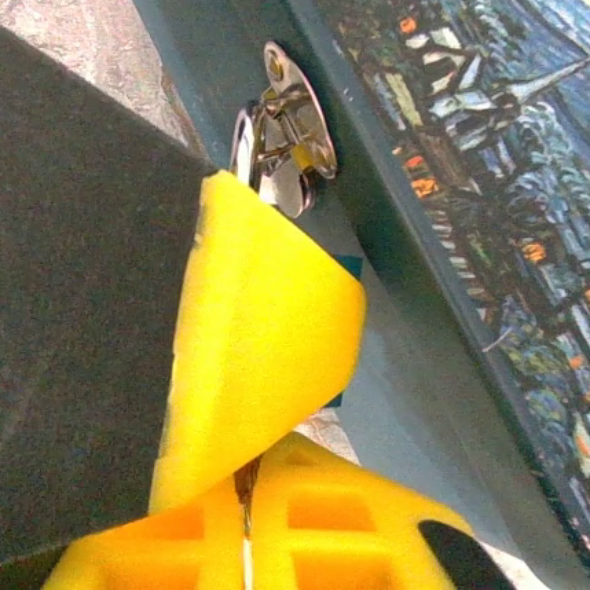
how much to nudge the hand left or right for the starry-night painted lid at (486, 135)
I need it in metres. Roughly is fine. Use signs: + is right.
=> 0.04
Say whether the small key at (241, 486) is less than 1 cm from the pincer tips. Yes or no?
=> no
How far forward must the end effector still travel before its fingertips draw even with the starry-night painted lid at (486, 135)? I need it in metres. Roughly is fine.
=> 0.02
